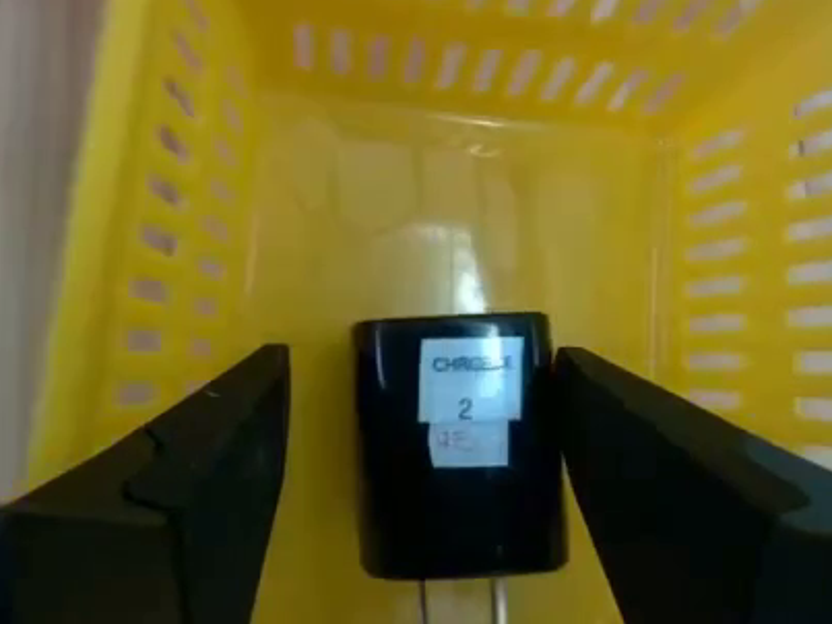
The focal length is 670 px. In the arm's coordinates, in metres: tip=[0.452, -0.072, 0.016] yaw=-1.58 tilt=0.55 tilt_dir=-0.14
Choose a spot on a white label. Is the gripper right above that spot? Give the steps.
White label: pixel (453, 443)
Spot straight below the gripper: (426, 373)
Offset right in the picture: about 0.002 m
Offset up in the picture: about -0.010 m
Picture right, in the arm's axes = (cos(yaw), sin(yaw)) = (cos(-1.58), sin(-1.58)) = (-0.009, -1.000)
Picture up, in the arm's axes = (-sin(yaw), cos(yaw)) = (1.000, -0.009)
Move = offset right * picture right + offset up * picture up = 0.002 * (-0.009, -1.000) + (-0.010) * (1.000, -0.009) = (-0.010, -0.002) m
Target = tip + move = (0.452, -0.072) + (-0.010, -0.002) = (0.442, -0.074) m
Length of the move = sqrt((-0.010)^2 + (-0.002)^2) = 0.010 m
Lined up (within 0.02 m)? 0.010 < 0.02, so yes
